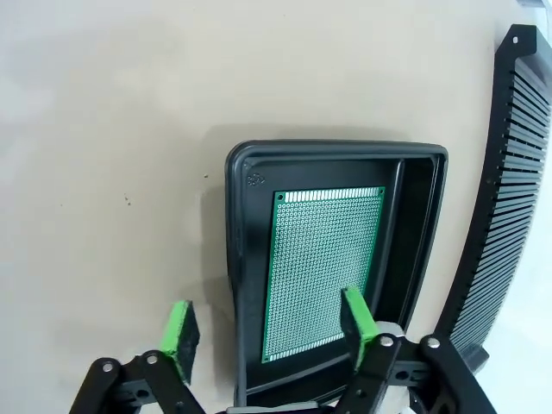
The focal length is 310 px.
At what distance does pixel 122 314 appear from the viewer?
0.137 metres

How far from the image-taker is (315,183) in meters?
0.166

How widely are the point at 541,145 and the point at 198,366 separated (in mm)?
440

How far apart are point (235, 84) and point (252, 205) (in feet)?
0.188

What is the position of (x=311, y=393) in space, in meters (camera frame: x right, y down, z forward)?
(0.027, 0.134, 0.200)

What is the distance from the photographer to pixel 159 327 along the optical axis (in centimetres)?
14.9

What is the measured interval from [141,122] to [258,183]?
61 mm

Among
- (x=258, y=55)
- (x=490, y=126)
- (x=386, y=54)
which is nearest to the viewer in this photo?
(x=258, y=55)

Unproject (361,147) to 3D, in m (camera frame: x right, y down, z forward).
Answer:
(0.039, -0.029, 0.135)

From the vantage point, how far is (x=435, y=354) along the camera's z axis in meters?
0.086

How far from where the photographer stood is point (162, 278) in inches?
5.59

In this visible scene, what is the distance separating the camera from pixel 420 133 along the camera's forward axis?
0.195m

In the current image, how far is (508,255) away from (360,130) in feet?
1.009

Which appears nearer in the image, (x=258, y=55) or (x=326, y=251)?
(x=258, y=55)

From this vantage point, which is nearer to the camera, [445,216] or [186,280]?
[186,280]

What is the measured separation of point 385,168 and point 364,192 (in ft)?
0.072

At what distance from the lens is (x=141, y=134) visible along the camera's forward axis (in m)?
0.118

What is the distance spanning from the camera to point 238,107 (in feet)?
0.439

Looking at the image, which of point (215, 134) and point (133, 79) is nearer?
point (133, 79)

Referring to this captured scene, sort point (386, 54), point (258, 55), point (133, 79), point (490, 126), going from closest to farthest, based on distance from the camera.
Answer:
point (133, 79)
point (258, 55)
point (386, 54)
point (490, 126)

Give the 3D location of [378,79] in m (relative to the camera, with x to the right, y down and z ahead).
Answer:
(0.061, -0.077, 0.165)

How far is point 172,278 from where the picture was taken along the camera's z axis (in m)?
0.144

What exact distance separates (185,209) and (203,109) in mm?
45
